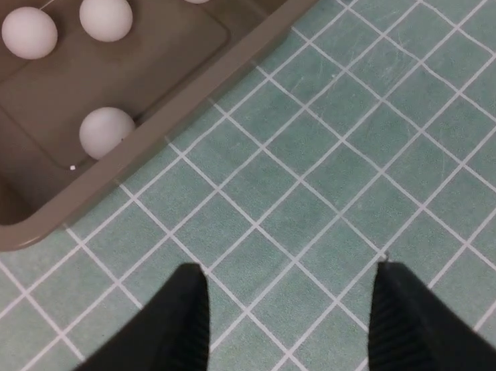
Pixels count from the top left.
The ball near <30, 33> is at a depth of 451 millimetres.
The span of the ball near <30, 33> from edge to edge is 38 millimetres.
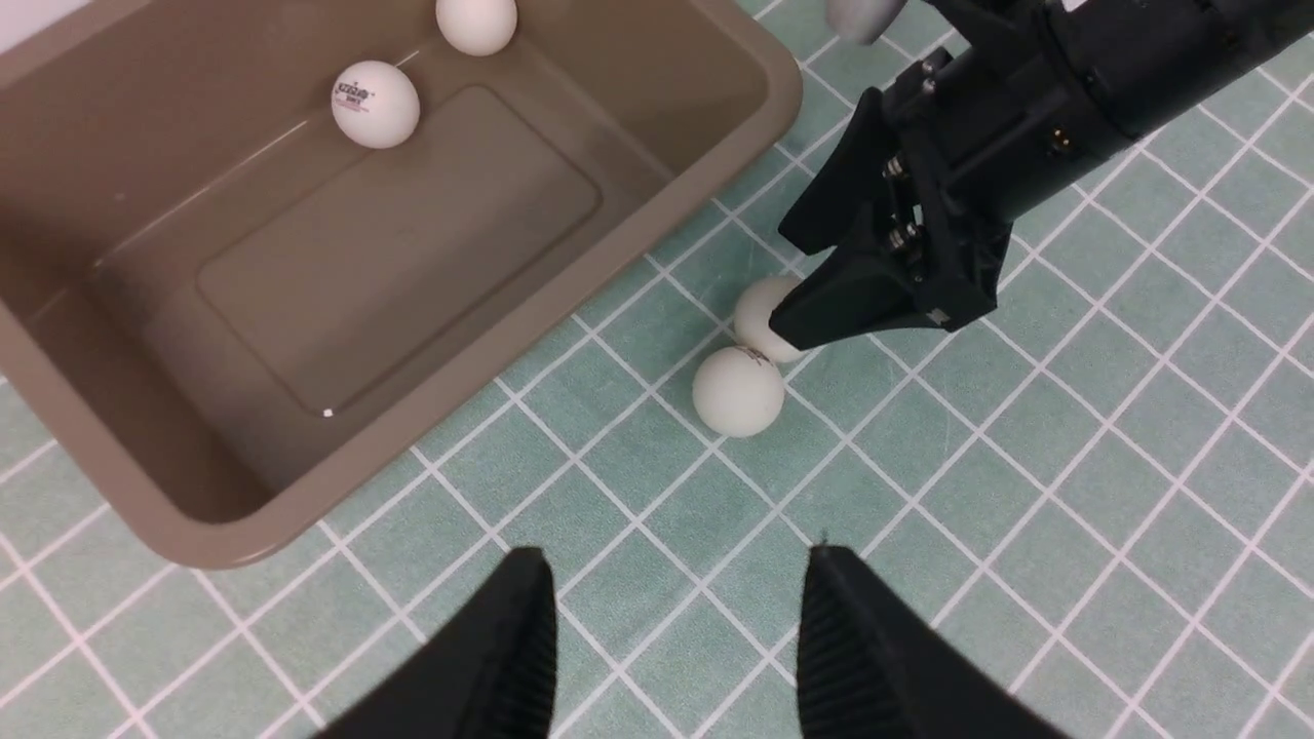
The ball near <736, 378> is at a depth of 383 millimetres.
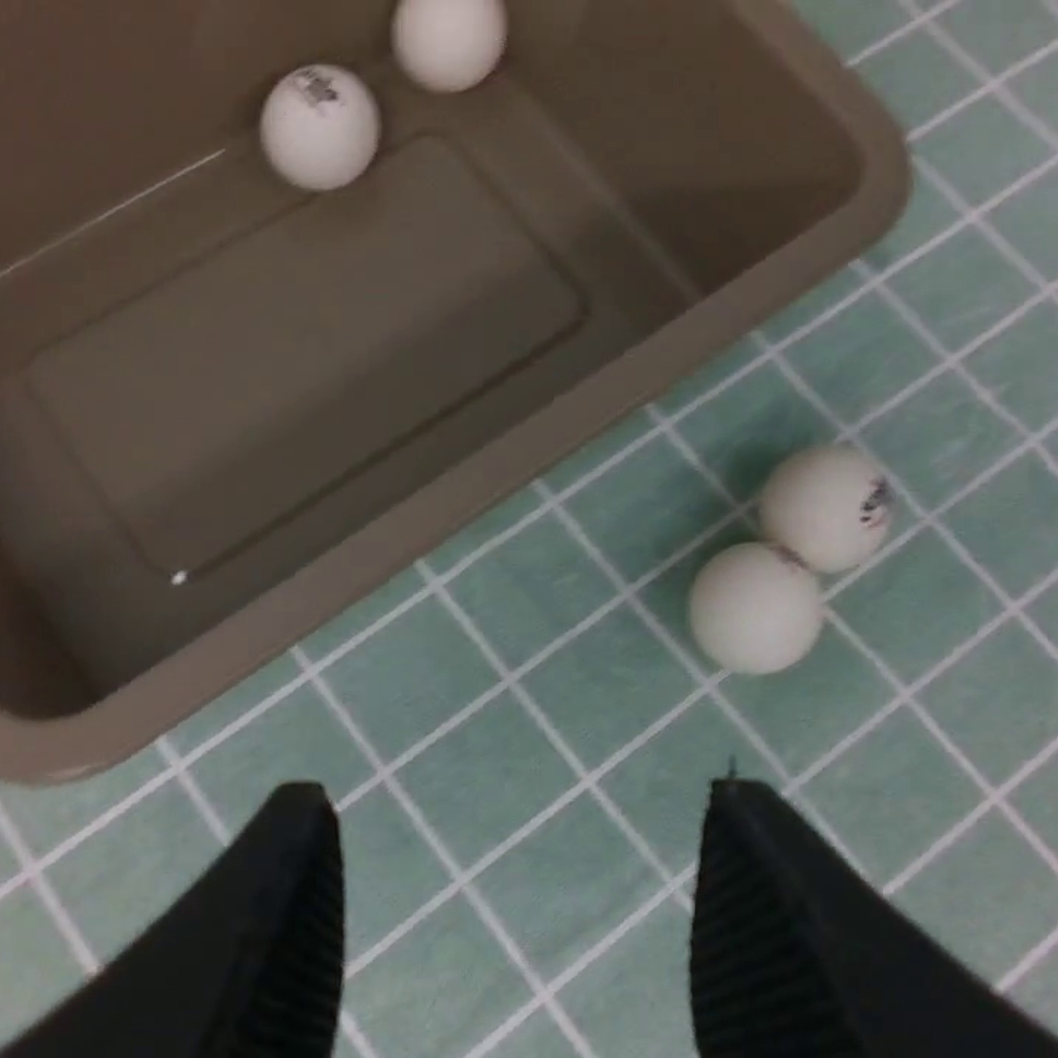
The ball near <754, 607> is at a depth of 379 millimetres.
